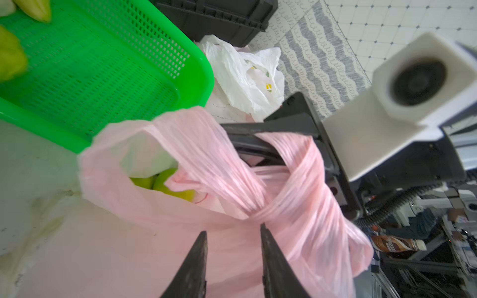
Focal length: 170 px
- Holding the camera still, in which sideways direction must the basket seen at (116, 66) be moved to be centred in the image?
1: right
2: left
- 1
- Which horizontal way, in image terms, does the white plastic bag seen at (249, 78) need to be moved to align with the gripper?
1: left
2: right
- 1
- If the gripper travels 60 cm the way it's pointing, do its fingertips stop short of the point level with the white plastic bag seen at (249, 78)?
1: No
2: Yes
- 1
